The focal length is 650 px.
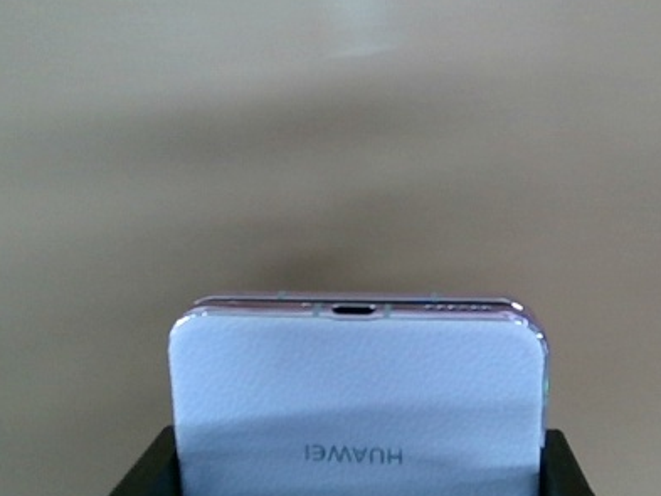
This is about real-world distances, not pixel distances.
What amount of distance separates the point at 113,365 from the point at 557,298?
23.9 centimetres

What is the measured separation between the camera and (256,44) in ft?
0.994

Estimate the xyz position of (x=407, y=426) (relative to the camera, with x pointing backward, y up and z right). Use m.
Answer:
(-0.129, -0.035, 0.015)

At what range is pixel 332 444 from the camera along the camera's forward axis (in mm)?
133

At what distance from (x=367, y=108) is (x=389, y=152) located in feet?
0.080

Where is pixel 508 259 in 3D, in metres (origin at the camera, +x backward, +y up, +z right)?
(-0.344, -0.006, 0.096)

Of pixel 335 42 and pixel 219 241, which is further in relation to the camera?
pixel 219 241

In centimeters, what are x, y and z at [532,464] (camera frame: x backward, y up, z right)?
(-12.8, -4.3, 4.0)

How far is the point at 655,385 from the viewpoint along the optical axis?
0.375m

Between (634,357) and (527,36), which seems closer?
(527,36)

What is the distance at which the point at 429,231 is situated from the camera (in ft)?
1.105

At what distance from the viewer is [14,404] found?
35.8cm

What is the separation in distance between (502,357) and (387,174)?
21.0 cm

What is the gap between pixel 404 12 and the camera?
30.0 cm

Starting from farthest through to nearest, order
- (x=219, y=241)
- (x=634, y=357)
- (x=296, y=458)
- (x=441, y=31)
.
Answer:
(x=634, y=357), (x=219, y=241), (x=441, y=31), (x=296, y=458)

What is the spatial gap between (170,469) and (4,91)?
0.230m

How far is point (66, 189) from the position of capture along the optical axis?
12.70 inches

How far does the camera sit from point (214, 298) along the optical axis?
14.0cm

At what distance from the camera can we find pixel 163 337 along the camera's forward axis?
35.0cm

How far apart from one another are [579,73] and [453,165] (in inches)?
3.11

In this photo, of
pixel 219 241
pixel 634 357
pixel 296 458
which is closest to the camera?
pixel 296 458

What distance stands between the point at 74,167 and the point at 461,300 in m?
0.242
